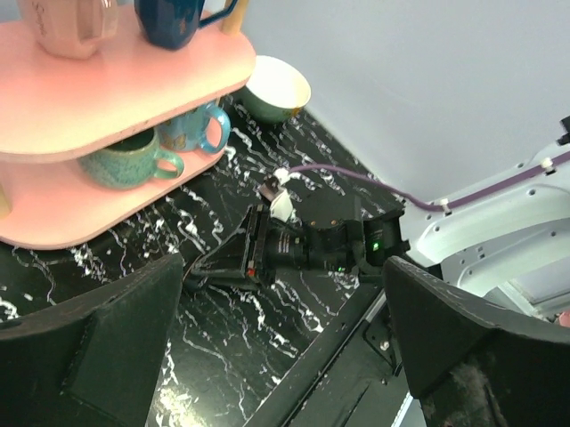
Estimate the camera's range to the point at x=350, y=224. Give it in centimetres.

38.6 centimetres

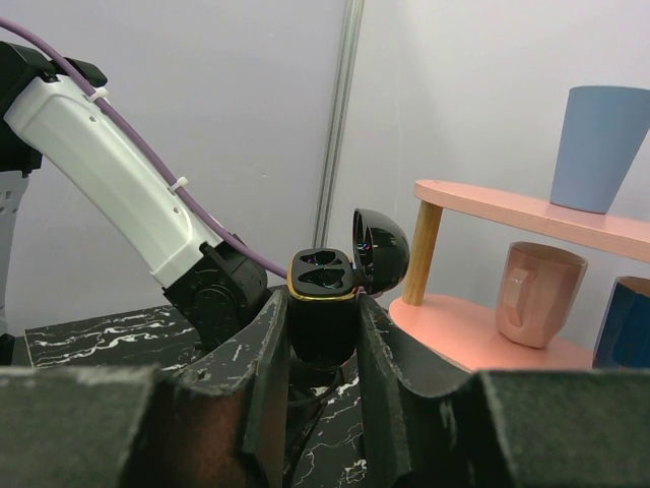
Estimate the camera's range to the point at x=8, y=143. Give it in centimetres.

32.6 centimetres

